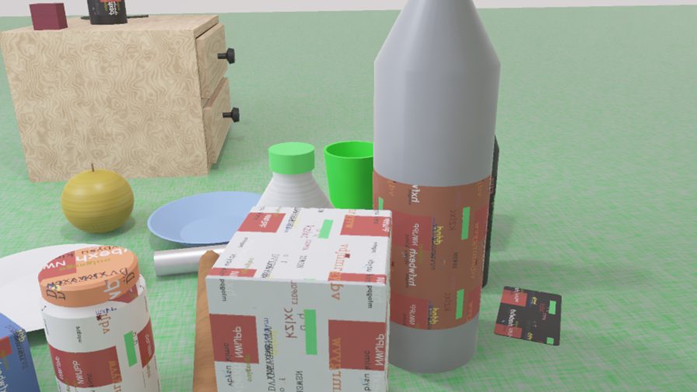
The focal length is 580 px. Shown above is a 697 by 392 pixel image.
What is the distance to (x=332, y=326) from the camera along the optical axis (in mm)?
225

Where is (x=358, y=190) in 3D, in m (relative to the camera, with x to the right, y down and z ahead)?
(0.011, -0.006, 0.652)

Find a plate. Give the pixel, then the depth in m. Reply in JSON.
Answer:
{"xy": [203, 218], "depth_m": 0.729}

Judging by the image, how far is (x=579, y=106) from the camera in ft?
4.364

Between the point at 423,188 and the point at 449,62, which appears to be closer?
the point at 449,62

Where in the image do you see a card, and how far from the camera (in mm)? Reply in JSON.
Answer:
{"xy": [530, 316], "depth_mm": 522}

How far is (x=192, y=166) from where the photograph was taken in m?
0.888

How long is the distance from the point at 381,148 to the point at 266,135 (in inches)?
28.84

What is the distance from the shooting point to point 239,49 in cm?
239.3

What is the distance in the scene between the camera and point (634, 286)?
571mm

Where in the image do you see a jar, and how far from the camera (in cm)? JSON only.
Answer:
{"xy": [99, 322], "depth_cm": 36.0}

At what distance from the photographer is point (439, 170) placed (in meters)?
0.390

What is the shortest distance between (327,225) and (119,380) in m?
0.209

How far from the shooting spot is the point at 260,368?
23.6 cm

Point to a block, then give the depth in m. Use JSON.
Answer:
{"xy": [48, 16], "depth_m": 0.826}

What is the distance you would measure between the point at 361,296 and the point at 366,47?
2.316 meters

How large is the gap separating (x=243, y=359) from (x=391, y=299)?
218 millimetres

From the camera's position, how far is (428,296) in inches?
16.74

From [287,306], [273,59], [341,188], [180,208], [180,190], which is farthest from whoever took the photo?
[273,59]

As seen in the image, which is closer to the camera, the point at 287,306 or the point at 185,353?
the point at 287,306

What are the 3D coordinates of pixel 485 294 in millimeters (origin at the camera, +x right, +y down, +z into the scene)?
(132, 95, 560)
